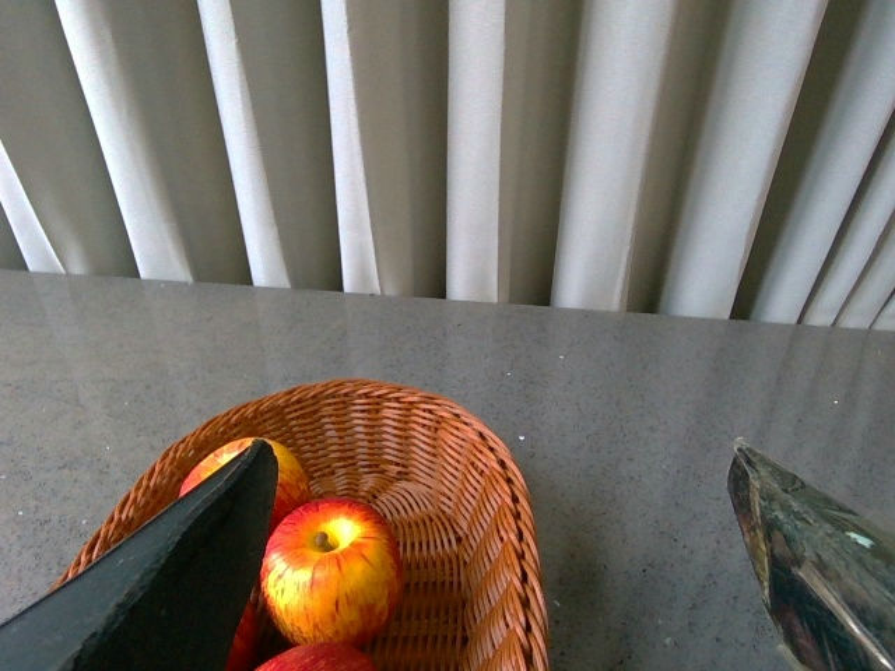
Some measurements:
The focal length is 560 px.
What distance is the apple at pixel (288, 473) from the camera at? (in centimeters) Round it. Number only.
33
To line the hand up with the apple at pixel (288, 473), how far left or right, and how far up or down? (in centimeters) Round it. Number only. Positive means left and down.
+10, +16
